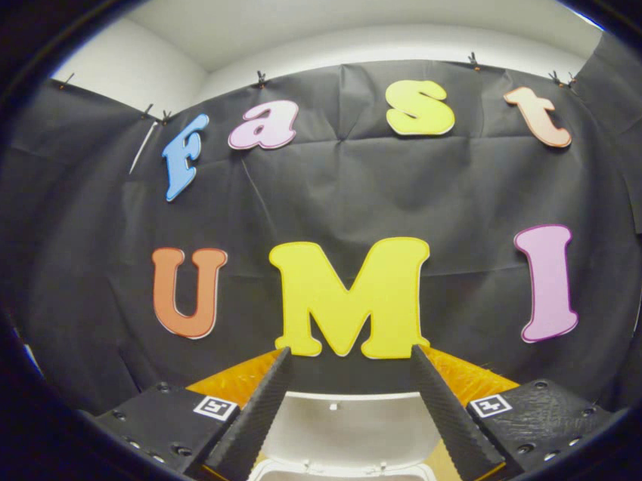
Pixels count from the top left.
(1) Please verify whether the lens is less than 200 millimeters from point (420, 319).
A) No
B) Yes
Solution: A
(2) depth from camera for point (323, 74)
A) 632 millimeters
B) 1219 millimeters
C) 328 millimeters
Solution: A
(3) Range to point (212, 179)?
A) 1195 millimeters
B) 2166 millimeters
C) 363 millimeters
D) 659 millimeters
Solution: D
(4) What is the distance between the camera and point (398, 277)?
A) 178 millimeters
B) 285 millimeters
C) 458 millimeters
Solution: C
